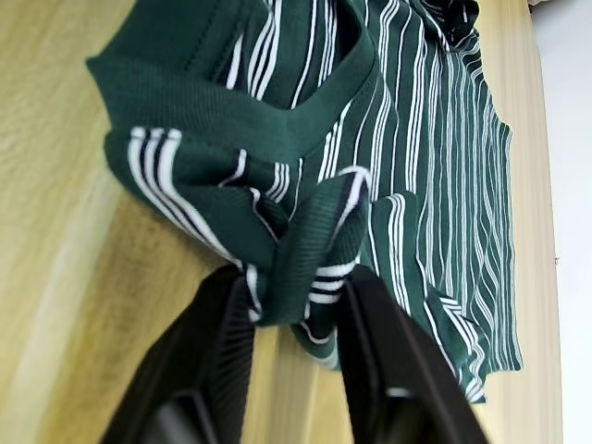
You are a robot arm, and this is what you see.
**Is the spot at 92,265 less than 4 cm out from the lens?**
no

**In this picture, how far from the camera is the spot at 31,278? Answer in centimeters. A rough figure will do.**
8

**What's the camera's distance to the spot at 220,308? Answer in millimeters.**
68

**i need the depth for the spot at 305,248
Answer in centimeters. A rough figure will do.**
7

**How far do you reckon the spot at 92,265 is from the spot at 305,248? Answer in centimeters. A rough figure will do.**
7

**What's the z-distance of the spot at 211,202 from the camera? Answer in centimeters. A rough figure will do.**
8

